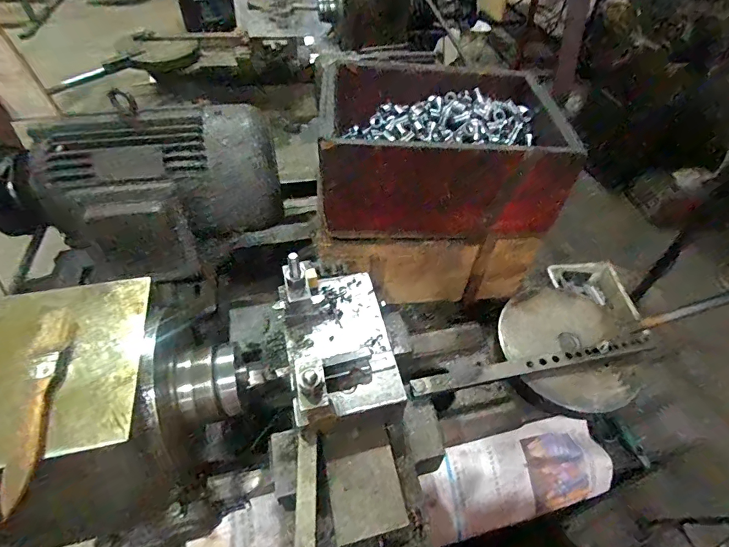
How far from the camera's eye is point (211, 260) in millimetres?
677

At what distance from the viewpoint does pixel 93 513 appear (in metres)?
0.507

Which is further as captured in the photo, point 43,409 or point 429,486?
point 429,486

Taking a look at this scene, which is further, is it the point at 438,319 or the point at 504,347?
the point at 438,319

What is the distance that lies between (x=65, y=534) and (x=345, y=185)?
509mm

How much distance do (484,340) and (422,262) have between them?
16.0cm

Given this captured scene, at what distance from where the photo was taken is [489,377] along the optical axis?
495 mm

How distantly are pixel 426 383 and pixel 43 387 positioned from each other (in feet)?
1.137

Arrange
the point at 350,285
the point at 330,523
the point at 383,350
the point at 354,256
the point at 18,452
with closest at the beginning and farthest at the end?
the point at 18,452 → the point at 330,523 → the point at 383,350 → the point at 350,285 → the point at 354,256

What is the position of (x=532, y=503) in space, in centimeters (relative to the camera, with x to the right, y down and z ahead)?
(21.8, 29.6, 52.4)

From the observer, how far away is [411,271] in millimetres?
678

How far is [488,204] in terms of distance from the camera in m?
0.592

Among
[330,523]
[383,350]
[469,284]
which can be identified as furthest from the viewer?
[469,284]

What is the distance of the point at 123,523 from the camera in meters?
0.517

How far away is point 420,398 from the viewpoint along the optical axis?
19.13 inches

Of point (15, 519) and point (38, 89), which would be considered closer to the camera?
point (15, 519)

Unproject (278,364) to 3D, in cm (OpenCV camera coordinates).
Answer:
(-10.0, 10.8, 51.3)

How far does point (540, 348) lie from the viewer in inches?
21.26

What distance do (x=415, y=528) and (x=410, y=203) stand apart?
393mm

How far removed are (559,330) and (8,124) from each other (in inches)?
36.53

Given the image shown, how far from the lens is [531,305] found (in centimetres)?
57.4

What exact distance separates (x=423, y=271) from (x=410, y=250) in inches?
2.04

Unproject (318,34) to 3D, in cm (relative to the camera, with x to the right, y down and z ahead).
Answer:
(-13.0, -72.0, 128.1)
